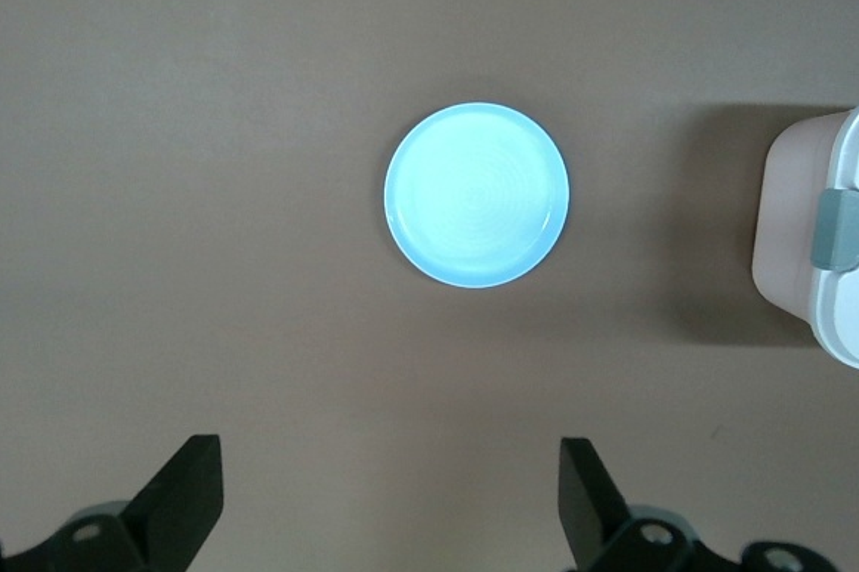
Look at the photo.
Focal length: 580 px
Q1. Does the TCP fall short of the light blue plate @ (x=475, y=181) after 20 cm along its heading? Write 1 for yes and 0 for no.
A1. 1

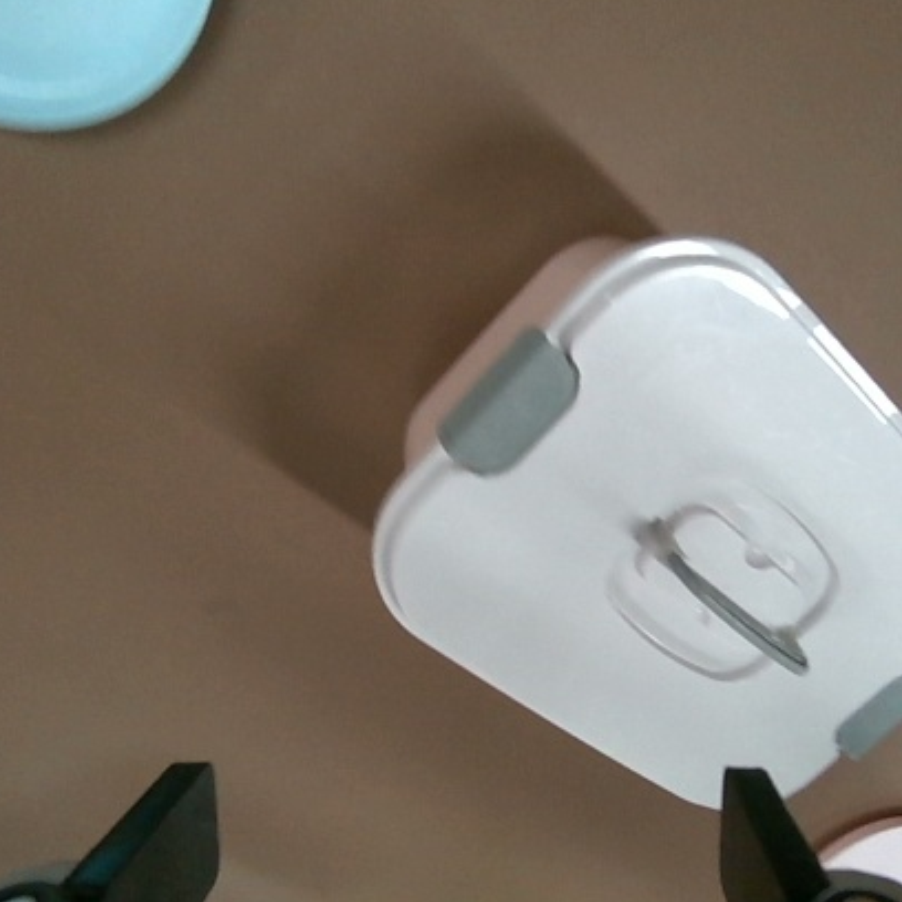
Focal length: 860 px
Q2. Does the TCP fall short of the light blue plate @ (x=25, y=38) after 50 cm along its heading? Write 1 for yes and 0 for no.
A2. 0

